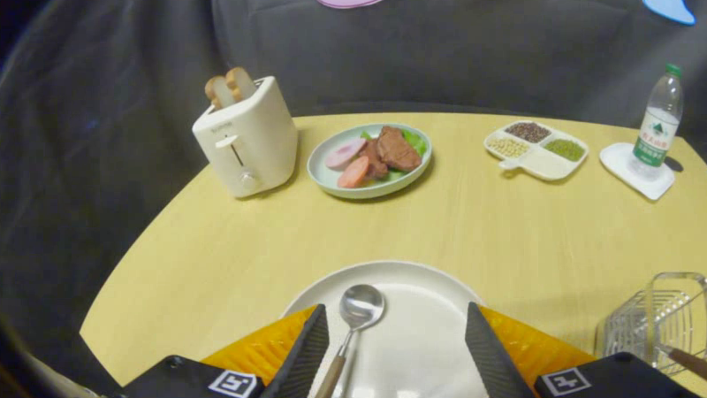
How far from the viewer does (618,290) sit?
0.203 meters

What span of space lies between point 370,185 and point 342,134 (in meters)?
0.178

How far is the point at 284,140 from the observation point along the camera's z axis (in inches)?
20.43

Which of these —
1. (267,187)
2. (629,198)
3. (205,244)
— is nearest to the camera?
(629,198)

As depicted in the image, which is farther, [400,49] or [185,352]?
[400,49]

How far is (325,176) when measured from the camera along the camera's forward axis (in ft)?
1.648

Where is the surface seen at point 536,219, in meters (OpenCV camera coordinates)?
(0.235, 0.031, 0.319)

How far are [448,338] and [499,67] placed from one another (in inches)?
25.75

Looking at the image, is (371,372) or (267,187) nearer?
(371,372)

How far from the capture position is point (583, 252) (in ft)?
0.847

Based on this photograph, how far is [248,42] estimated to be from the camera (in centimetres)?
73.0

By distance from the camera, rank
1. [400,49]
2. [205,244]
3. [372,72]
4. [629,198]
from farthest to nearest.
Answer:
1. [372,72]
2. [400,49]
3. [205,244]
4. [629,198]

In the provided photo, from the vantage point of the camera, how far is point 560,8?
37.2 cm

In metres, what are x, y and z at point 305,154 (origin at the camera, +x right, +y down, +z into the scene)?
(-0.103, -0.106, 0.596)

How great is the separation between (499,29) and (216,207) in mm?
744

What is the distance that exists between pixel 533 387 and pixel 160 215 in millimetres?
731

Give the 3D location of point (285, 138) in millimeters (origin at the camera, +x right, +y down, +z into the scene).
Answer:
(-132, -130, 529)

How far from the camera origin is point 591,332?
184 mm

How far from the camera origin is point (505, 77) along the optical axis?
0.565m

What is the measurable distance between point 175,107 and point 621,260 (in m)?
1.135

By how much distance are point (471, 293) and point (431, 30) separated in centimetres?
64.2

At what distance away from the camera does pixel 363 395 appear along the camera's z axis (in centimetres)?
20.7

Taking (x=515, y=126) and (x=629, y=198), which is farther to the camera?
(x=515, y=126)
